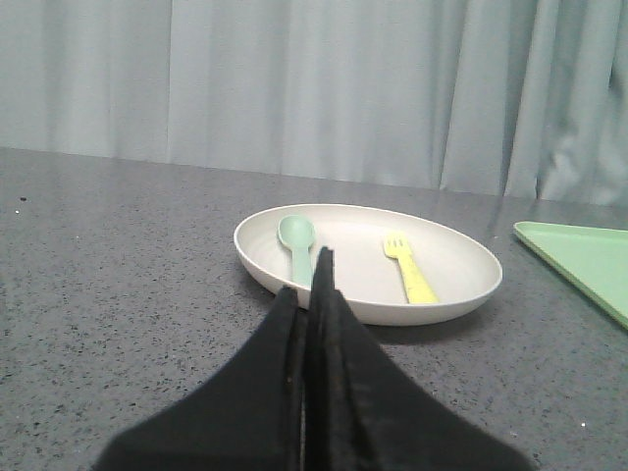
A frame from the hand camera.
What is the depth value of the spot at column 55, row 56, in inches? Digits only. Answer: 28.8
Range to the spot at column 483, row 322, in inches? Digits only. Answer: 14.5
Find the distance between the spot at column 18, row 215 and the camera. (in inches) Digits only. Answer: 19.2
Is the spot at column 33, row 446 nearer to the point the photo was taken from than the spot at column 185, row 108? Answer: yes
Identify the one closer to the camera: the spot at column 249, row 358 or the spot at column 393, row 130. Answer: spot at column 249, row 358
